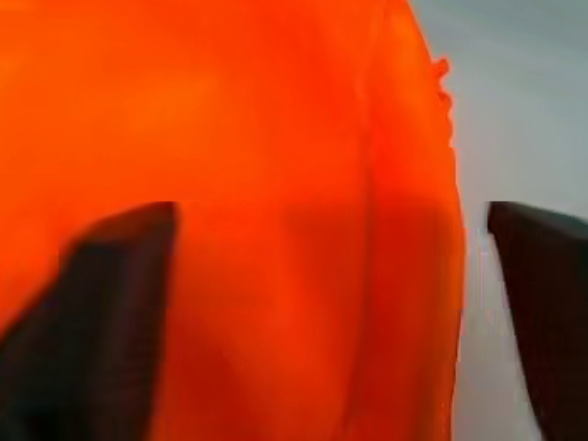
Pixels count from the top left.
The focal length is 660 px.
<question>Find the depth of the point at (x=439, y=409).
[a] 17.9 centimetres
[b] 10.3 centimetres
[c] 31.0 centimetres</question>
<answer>[b]</answer>
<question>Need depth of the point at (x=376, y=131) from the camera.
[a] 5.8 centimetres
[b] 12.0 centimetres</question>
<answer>[b]</answer>
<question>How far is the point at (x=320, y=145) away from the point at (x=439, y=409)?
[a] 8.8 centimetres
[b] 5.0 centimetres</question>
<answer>[b]</answer>
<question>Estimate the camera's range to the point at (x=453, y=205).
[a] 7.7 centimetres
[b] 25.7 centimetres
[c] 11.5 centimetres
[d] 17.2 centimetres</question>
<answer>[c]</answer>
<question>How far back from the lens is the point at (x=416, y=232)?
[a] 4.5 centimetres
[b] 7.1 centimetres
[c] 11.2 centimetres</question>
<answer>[c]</answer>
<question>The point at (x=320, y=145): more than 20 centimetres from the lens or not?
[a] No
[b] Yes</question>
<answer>[a]</answer>
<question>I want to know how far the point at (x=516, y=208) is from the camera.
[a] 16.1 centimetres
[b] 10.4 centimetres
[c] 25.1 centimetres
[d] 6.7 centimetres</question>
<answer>[b]</answer>
